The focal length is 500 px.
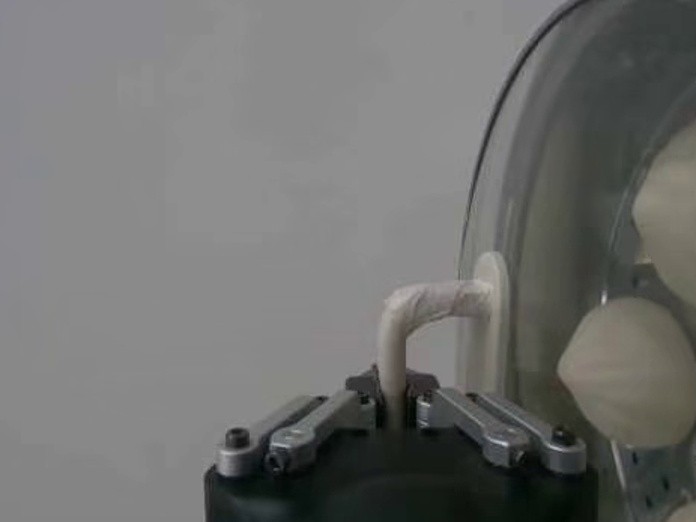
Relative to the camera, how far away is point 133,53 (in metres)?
0.497

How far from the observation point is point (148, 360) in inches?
20.12

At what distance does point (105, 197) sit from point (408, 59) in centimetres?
33.4

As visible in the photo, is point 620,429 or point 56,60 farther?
point 56,60

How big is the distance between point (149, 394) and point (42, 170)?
0.827 ft

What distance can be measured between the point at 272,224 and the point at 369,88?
0.165 meters

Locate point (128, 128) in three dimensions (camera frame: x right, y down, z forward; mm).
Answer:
(-220, -132, 500)

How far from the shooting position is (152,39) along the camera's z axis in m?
0.496

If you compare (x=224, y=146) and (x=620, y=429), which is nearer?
(x=620, y=429)

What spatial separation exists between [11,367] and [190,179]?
272mm

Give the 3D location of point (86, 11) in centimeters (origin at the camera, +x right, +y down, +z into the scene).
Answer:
(-26.1, -24.9, 49.8)

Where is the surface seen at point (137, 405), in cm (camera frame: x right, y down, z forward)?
(-21.7, 14.9, 51.3)

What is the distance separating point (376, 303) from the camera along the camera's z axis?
495 millimetres

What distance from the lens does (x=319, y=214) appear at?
493 mm

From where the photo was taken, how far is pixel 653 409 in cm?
22.4

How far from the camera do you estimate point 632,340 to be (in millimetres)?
234

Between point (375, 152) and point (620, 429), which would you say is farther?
point (375, 152)

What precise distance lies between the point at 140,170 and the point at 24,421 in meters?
0.289

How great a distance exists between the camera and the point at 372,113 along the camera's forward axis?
0.490m

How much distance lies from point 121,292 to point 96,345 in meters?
0.061

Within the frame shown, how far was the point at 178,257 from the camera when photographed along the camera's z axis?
505mm
